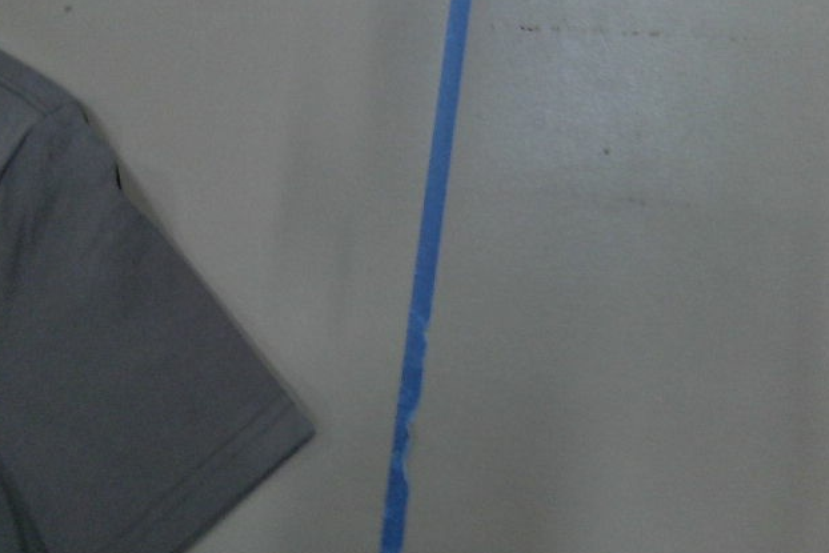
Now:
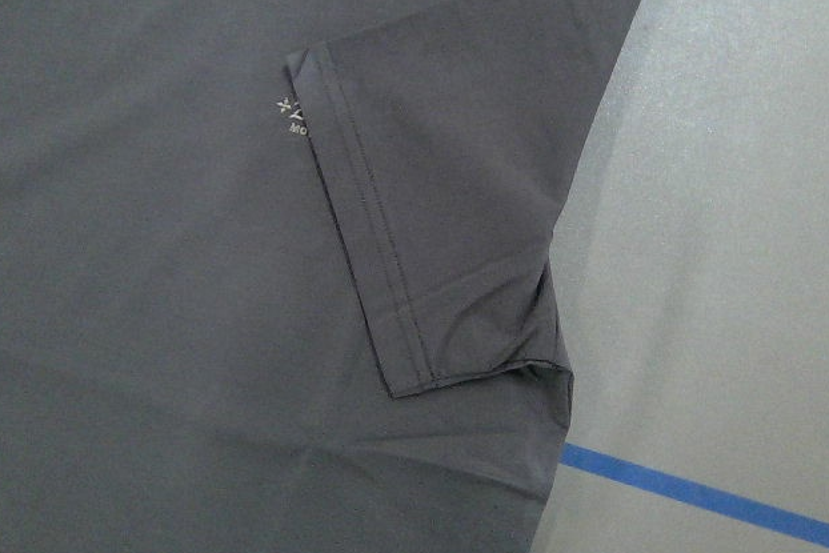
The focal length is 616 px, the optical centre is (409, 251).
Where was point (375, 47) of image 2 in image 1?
out of view
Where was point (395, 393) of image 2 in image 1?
out of view
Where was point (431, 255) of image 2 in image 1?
out of view
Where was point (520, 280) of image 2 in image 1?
out of view
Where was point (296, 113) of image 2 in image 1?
out of view
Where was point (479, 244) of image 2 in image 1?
out of view
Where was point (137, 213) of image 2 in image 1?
out of view
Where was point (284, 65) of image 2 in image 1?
out of view
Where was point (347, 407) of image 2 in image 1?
out of view
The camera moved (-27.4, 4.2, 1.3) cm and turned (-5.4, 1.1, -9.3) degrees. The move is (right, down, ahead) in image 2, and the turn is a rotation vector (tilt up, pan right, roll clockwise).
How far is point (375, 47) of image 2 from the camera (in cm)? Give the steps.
In image 1: out of view, so can't triangulate
Estimated depth: about 30.5 cm
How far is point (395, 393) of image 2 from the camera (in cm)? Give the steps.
In image 1: out of view, so can't triangulate
Estimated depth: about 28.6 cm
